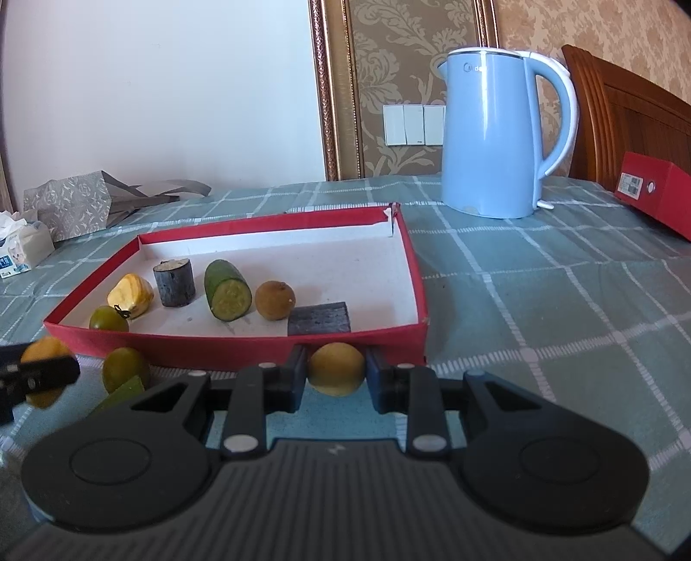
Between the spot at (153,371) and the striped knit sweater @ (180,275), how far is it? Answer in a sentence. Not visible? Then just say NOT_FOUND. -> NOT_FOUND
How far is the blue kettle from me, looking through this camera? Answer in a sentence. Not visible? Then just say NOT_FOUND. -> The blue kettle sits 35.6 cm from the camera.
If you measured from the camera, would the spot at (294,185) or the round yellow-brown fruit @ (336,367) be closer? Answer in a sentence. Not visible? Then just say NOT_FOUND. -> Comparing the spot at (294,185) with the round yellow-brown fruit @ (336,367), the nearer to the camera is the round yellow-brown fruit @ (336,367).
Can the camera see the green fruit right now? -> Yes
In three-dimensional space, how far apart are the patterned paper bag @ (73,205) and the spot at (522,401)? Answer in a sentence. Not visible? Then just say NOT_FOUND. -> Measured in 3D, the distance from the patterned paper bag @ (73,205) to the spot at (522,401) is 75.2 cm.
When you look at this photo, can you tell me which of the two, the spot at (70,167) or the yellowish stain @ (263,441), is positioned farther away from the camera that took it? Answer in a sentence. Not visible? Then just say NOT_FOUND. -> NOT_FOUND
